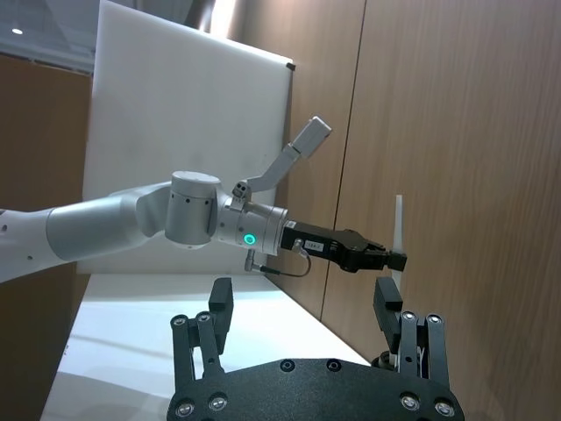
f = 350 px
Q1. camera to the point at (476, 380) distance pls
(Unit: centimeters) Just the number.
A1. 44.7

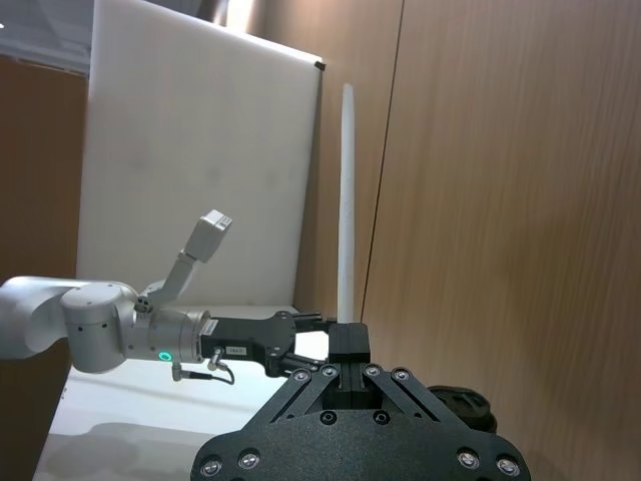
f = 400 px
Q2. camera to the point at (46, 46) distance pls
(Unit: centimeters) Just the number.
A2. 381.2

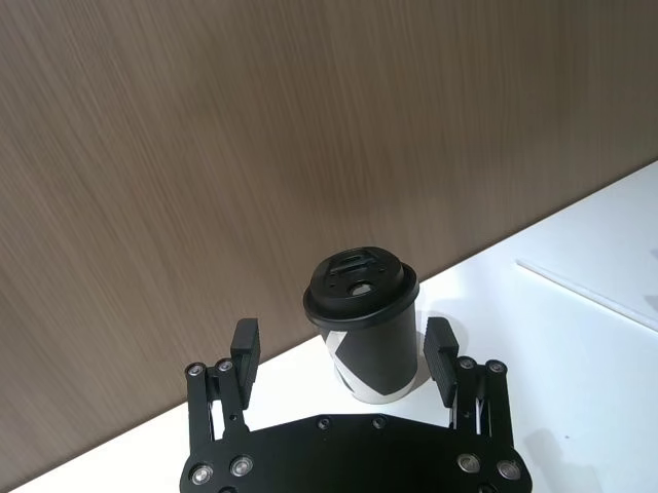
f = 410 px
Q3. camera to the point at (166, 470) distance pls
(Unit: centimeters) Just the number.
A3. 32.5

